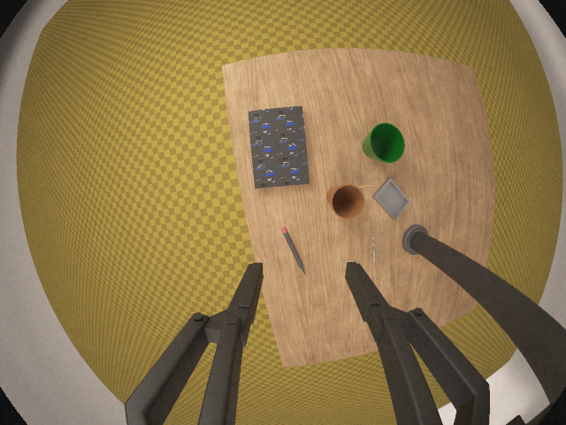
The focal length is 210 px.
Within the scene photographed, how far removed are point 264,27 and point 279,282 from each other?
1.52m

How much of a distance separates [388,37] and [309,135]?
1.37 meters

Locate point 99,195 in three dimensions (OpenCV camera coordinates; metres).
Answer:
(-1.545, -0.145, 1.252)

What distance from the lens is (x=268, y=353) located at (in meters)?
1.45

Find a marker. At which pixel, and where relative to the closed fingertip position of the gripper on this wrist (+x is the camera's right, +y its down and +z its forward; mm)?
[293,248], offset (12, 55, 399)

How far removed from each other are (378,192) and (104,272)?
2.22 metres

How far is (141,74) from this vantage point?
3.506ft

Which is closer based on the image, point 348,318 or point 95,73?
point 348,318

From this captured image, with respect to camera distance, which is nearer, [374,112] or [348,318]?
[374,112]

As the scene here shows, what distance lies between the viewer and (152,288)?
4.521 ft

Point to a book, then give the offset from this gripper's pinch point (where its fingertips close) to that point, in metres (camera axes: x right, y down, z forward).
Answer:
(279,147), offset (-0.024, -0.193, 0.351)

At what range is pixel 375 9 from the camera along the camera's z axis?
0.92 meters

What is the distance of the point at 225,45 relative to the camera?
1034 millimetres

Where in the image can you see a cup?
(346, 200)

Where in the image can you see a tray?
[391, 198]

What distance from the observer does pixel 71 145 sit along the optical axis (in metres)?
1.17

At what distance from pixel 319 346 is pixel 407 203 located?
0.55 metres

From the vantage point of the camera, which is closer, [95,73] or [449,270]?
[449,270]

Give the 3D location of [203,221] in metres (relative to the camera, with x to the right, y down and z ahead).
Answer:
(-0.507, 0.059, 1.257)

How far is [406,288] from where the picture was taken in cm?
55.6

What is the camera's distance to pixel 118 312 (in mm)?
1476
